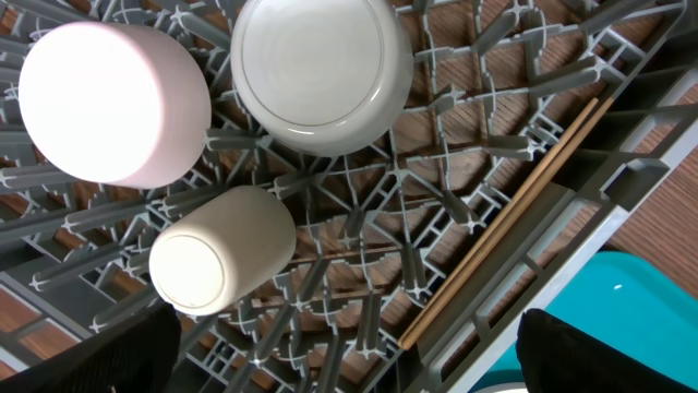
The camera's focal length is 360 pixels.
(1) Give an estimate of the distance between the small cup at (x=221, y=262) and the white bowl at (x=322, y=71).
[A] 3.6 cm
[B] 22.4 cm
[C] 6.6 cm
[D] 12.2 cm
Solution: D
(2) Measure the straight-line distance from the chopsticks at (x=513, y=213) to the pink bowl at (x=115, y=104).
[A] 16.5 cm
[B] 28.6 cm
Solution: B
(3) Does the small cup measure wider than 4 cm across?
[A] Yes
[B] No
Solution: A
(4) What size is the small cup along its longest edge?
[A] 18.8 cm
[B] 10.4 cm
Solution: B
